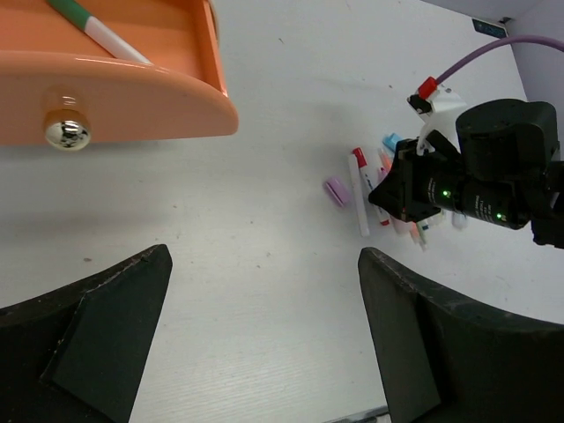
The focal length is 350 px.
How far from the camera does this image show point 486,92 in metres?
0.698

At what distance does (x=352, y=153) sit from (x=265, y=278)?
0.768ft

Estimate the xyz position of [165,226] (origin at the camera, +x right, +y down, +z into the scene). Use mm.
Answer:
(-125, 14, 392)

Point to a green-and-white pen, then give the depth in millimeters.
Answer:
(97,31), 223 millimeters

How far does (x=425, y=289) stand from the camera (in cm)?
9.4

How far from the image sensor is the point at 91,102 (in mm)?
180

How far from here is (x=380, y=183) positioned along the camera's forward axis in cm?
47.7

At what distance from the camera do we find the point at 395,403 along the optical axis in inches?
4.12

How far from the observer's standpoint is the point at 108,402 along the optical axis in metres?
0.099

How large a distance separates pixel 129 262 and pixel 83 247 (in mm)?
277

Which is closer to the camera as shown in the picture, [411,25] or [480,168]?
[480,168]

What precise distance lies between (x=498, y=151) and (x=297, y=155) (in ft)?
0.822

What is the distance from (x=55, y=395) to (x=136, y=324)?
0.135 ft

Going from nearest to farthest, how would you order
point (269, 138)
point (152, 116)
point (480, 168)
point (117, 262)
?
point (152, 116) → point (480, 168) → point (117, 262) → point (269, 138)

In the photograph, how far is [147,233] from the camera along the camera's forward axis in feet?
1.256

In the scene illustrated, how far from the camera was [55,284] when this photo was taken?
1.109 feet

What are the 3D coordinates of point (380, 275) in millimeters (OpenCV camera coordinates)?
(36, 21, 120)

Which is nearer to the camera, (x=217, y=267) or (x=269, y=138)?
(x=217, y=267)
